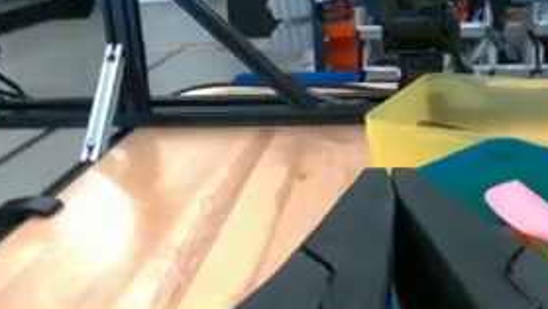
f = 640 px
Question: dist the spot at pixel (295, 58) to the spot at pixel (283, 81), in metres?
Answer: Around 2.270m, point to point.

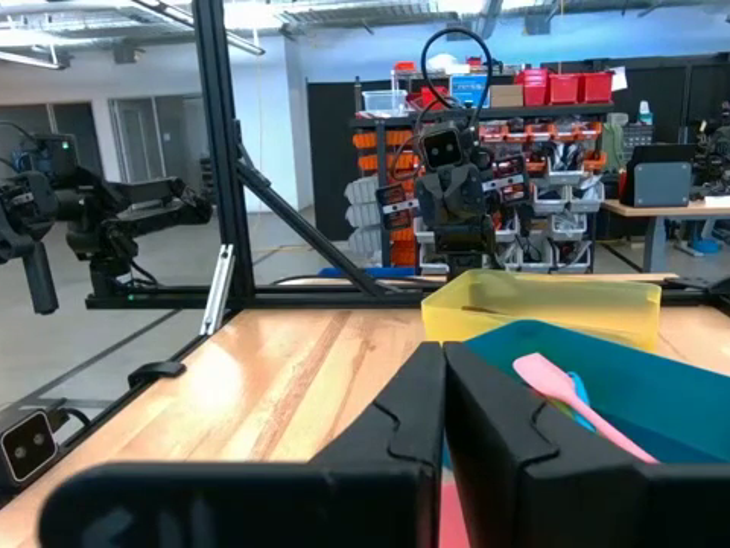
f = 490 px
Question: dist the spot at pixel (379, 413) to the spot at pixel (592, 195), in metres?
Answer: Around 2.320m, point to point.

